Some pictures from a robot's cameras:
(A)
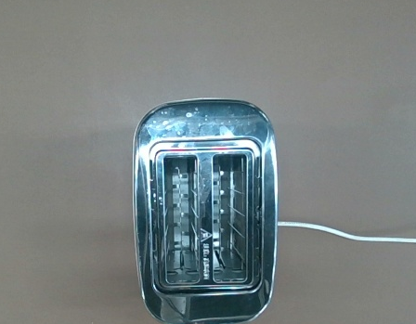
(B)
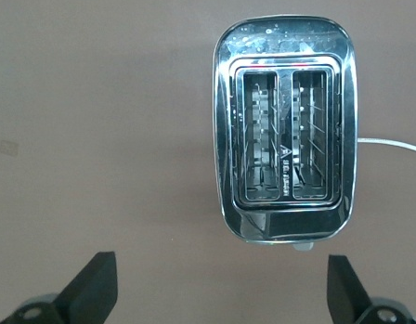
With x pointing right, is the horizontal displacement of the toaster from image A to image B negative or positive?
Positive
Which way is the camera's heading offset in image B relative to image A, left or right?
Left
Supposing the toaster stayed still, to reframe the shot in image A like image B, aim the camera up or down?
Down
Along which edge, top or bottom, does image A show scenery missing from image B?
Top
